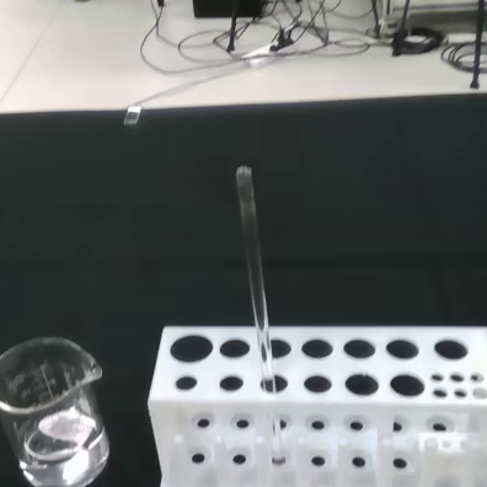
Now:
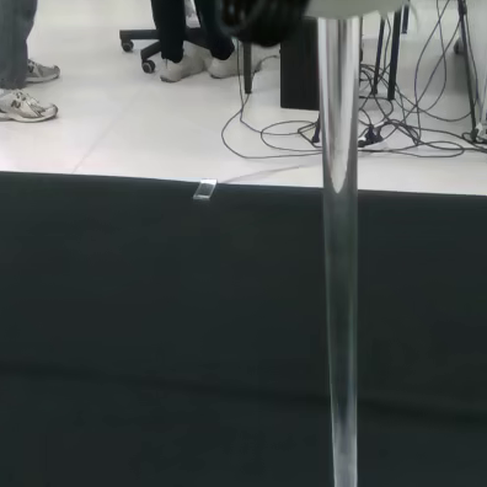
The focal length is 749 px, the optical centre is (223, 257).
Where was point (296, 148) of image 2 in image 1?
[213, 58]
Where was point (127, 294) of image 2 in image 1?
[82, 206]
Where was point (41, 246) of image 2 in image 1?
[5, 176]
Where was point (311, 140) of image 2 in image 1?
[227, 49]
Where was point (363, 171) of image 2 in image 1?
[277, 77]
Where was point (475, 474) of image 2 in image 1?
[340, 297]
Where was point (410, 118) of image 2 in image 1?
[317, 19]
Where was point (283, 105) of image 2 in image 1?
[197, 15]
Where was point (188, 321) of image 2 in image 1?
[133, 221]
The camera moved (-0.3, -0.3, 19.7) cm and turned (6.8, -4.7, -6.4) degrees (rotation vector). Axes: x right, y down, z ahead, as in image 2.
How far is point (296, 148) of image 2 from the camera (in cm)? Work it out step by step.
Match in image 1: (213, 58)
Lens distortion: small
With the camera's turn undone = (213, 58) rotated by (-6.8, 4.7, 6.4) degrees = (291, 154)
Shift in y = 154 − 148 = 6 px, too small to triangulate
Estimated depth ≈ 284.1 cm
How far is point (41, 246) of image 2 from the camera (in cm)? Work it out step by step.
Match in image 1: (5, 176)
Lens distortion: small
With the camera's turn undone = (5, 176) rotated by (-6.8, 4.7, 6.4) degrees = (77, 246)
Shift in x = 77 − 41 = 36 px
Pixels from centre = 77 − 223 = -146 px
Depth = (focal length × move right − pixels from centre × move ahead) / shift = (749 × (-0.3) − (-146) × 19.7) / 36 = (-224.7 − (-2876.2)) / 36 = 2651.5 / 36 = 73.7 cm
